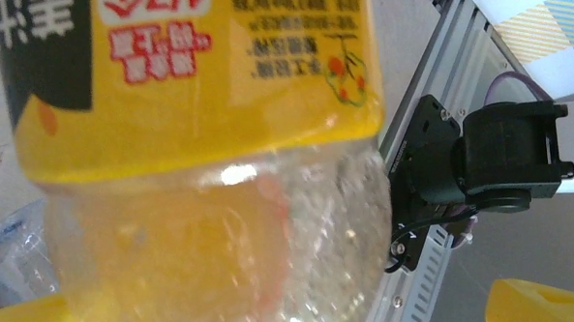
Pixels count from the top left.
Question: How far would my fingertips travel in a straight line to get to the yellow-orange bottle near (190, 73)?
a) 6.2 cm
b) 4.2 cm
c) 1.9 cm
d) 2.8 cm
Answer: a)

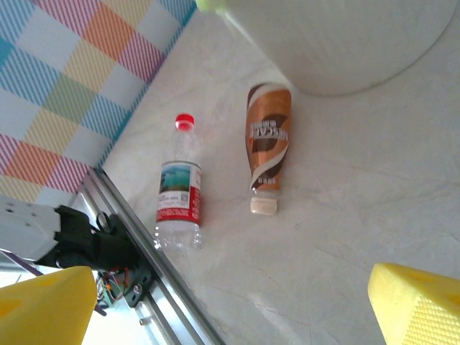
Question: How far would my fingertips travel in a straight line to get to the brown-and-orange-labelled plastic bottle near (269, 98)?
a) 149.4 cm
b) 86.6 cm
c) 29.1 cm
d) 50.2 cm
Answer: c)

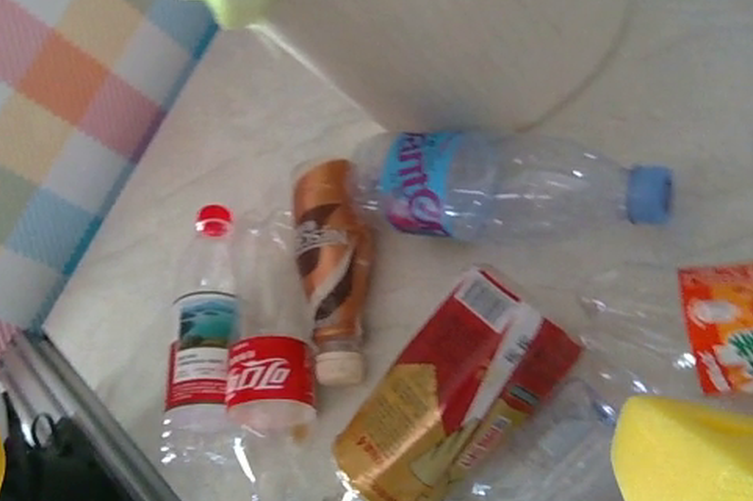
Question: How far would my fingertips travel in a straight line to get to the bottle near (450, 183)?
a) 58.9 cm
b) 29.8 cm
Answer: b)

